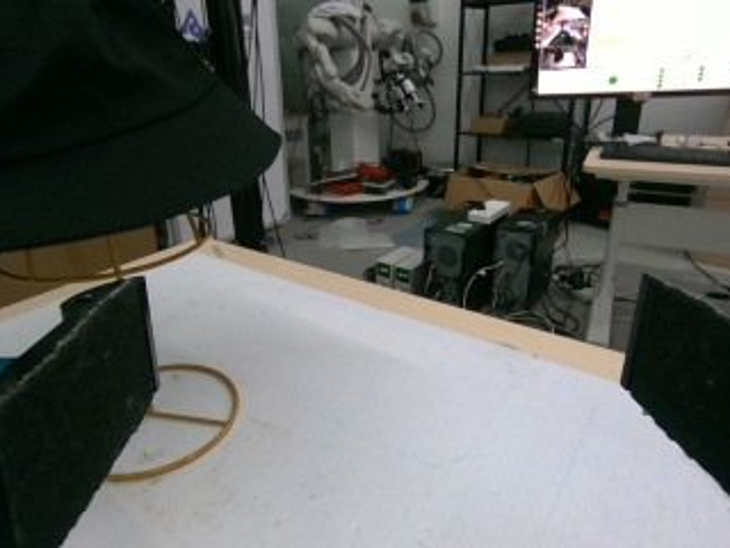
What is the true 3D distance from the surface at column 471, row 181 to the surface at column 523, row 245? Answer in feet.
Roughly 3.6 feet in a straight line.

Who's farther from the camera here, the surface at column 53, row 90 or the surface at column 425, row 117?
The more distant is the surface at column 425, row 117.

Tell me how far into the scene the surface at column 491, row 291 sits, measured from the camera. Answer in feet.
The surface at column 491, row 291 sits about 6.4 feet away.

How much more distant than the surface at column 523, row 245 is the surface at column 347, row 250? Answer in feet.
My estimate is 2.8 feet.

